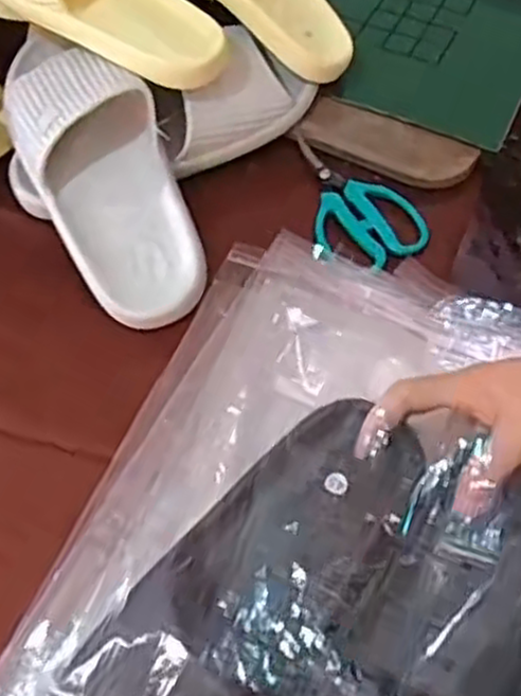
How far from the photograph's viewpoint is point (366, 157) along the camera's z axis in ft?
2.188

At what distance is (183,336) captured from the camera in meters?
0.605

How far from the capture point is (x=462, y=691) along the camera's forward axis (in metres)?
0.450

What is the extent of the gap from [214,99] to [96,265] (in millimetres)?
164

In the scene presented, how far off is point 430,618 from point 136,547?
178mm

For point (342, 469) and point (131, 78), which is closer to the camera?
point (342, 469)

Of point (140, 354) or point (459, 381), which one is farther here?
point (140, 354)

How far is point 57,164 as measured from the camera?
1.991 feet

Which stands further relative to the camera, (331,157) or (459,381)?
(331,157)

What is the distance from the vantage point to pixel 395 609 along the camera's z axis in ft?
1.514

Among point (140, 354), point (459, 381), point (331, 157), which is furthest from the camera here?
point (331, 157)

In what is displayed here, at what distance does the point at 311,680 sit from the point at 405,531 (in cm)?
9.9

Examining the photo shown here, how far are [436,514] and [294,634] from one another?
10.7 cm

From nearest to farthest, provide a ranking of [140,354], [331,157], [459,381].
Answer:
1. [459,381]
2. [140,354]
3. [331,157]

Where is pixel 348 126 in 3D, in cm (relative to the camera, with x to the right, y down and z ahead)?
(7.8, -19.5, 67.5)

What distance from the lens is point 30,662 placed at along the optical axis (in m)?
0.504

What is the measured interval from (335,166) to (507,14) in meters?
0.324

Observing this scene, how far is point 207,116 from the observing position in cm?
63.5

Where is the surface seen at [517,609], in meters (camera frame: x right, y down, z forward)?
(0.138, 0.135, 0.454)

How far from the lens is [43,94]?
1.993ft

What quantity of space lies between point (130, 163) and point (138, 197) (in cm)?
2.7

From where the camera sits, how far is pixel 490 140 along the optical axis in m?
0.884

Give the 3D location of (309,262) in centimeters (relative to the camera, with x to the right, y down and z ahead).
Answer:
(3.7, -6.6, 59.6)
